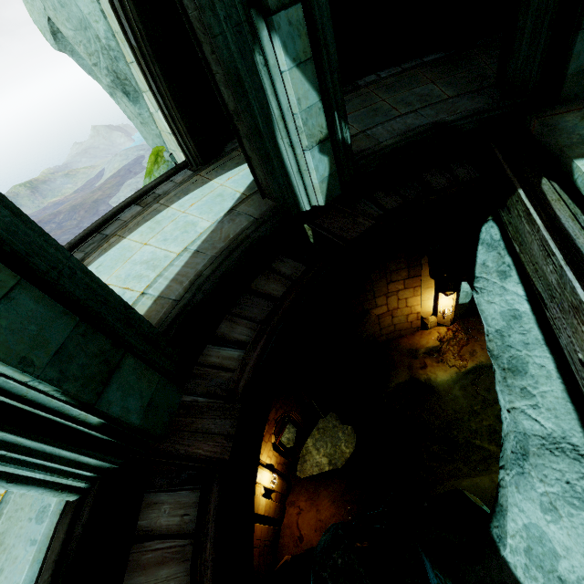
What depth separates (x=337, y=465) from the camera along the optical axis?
1310 cm

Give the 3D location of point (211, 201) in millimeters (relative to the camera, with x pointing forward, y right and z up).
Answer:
(4902, -1356, 1524)

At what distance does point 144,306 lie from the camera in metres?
3.56

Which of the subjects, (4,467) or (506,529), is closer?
(4,467)

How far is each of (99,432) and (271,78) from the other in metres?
3.39

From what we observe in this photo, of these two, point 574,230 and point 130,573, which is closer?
point 130,573

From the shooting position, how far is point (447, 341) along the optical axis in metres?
11.6

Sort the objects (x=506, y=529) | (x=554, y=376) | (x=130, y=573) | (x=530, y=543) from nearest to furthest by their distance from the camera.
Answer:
(x=130, y=573)
(x=530, y=543)
(x=506, y=529)
(x=554, y=376)

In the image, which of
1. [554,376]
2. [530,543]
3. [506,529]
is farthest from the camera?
[554,376]

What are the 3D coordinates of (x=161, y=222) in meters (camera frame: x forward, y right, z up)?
(4.97, -2.21, 1.19)

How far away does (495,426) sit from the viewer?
36.0 feet

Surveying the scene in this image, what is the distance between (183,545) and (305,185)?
3.78 m

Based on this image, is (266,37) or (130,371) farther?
(266,37)

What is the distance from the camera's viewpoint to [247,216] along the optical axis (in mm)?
4184

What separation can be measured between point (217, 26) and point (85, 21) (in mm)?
5476

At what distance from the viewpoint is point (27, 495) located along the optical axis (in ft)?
7.77

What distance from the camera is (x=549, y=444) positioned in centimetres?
303

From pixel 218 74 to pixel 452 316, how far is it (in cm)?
1142

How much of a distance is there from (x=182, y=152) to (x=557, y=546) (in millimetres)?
8152

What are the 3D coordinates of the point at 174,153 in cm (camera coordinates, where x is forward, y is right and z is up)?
(693, -278, 328)

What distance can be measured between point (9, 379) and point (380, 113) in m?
5.86

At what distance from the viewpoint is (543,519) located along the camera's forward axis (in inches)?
108

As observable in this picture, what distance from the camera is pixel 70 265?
6.59ft
